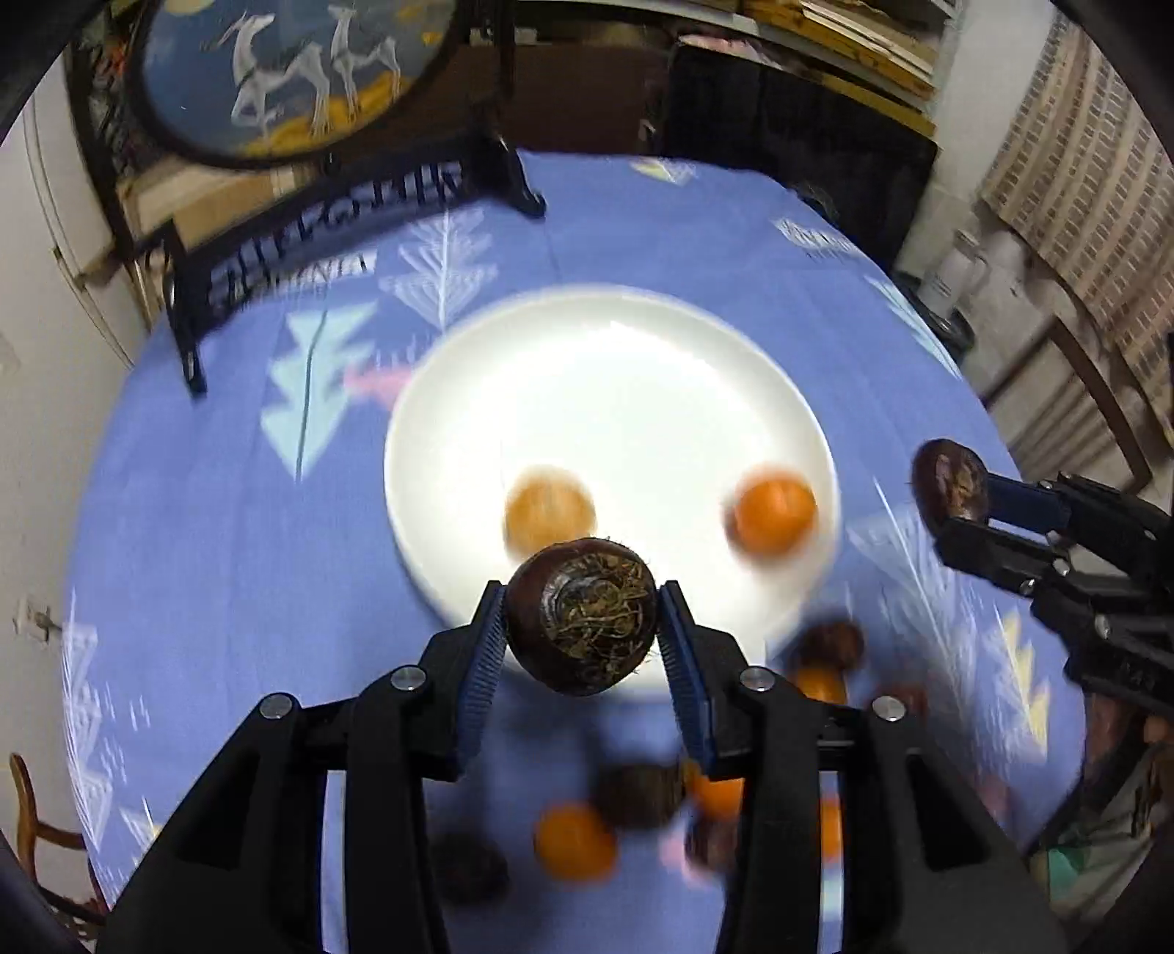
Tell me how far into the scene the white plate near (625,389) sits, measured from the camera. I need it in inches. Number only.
11.4
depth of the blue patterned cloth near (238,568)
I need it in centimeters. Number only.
20.9
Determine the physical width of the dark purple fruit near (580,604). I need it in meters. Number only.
0.038
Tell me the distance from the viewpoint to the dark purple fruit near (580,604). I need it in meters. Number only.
0.104
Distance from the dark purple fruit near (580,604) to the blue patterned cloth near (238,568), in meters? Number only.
0.231
